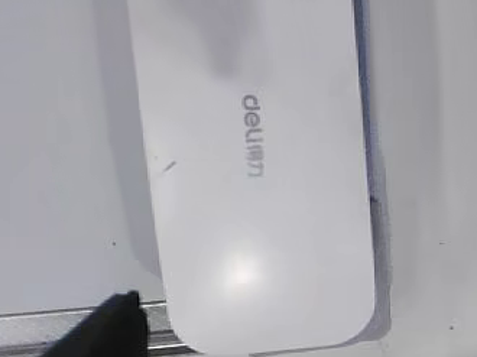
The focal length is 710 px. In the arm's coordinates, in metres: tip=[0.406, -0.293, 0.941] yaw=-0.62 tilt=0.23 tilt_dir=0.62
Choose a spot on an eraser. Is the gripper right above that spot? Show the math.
Eraser: pixel (249, 127)
Spot straight below the gripper: (292, 215)
Offset right in the image ≈ -0.012 m
Offset up in the image ≈ 0.026 m
Image right, in the arm's axes = (cos(yaw), sin(yaw)) = (cos(-0.62), sin(-0.62)) = (0.814, -0.581)
Image up, in the arm's axes = (-sin(yaw), cos(yaw)) = (0.581, 0.814)
Move = offset right × image right + offset up × image up = -0.012 × (0.814, -0.581) + 0.026 × (0.581, 0.814) = (0.005, 0.028) m
New position = tip + move = (0.406, -0.293) + (0.005, 0.028) = (0.411, -0.265) m
Length of the move = √(0.005² + 0.028²) = 0.028 m
Lined up (within 0.02 m)? 0.028 ≥ 0.02, so no
